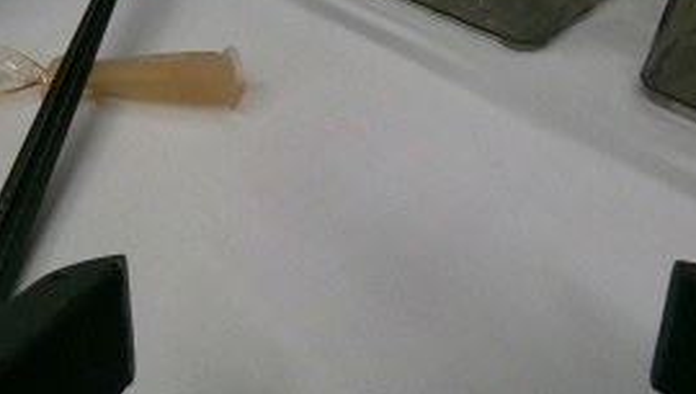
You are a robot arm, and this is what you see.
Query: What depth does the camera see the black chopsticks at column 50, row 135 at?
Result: 7.4 inches
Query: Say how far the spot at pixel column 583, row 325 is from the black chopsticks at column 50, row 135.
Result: 6.9 inches
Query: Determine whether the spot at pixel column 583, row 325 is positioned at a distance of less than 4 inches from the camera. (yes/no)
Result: no
